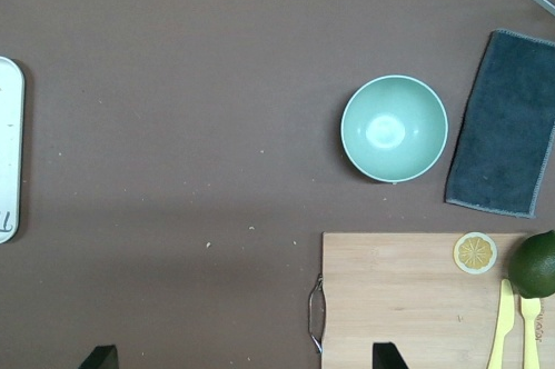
If you rescaled a life-size picture of the slice at (476,250) to the real size of the blue bowl at (395,120), would it get smaller? Answer in JSON.
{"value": "no"}
Claim one says the blue bowl at (395,120) is the smaller object; claim two says the slice at (476,250) is the smaller object. Which is right, claim one or claim two? Answer in JSON.
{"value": "claim two"}
Does the blue bowl at (395,120) lie within pixel columns 0 to width / 2? Answer in JSON.
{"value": "no"}
If the camera pans right, will the slice at (476,250) drift toward the middle of the frame? Answer in JSON.
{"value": "yes"}
Which way should the camera turn, left or right, for the slice at (476,250) to still be visible after whatever is at the centre of the current view has left the frame? Answer in JSON.
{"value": "right"}
